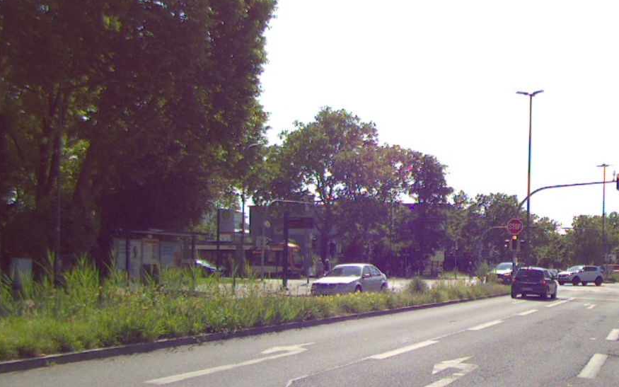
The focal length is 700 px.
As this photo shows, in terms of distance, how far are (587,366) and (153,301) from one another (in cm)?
667

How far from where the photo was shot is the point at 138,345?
1037cm

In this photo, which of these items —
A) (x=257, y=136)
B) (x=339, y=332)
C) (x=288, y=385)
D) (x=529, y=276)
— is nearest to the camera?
(x=288, y=385)

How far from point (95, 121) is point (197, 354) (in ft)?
75.3

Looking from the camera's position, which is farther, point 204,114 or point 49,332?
point 204,114

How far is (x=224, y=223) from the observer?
30695 mm

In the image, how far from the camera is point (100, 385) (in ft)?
24.1

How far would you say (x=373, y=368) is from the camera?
8986mm

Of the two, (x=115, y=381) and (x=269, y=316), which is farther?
(x=269, y=316)

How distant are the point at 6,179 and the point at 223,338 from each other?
26790 millimetres

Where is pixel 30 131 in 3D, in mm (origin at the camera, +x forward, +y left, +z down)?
(40655, 14788, -3066)

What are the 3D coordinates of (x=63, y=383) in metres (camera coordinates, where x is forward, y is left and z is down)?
(7.57, 2.55, 1.93)

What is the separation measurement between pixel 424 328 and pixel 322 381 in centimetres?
688

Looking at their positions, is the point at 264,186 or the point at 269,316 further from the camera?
the point at 264,186

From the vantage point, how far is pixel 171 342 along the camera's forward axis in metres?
10.9

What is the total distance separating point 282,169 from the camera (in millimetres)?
79118

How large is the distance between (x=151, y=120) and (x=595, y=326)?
74.5ft

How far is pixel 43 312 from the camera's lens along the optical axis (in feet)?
34.2

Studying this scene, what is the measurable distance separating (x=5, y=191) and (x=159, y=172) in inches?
294

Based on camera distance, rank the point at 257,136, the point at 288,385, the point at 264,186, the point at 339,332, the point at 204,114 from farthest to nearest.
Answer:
the point at 264,186 → the point at 257,136 → the point at 204,114 → the point at 339,332 → the point at 288,385

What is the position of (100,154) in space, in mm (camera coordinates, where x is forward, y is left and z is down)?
(35262, 9784, -1654)

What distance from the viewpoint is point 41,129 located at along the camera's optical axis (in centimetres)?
4116

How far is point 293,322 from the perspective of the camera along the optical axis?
14.5 metres
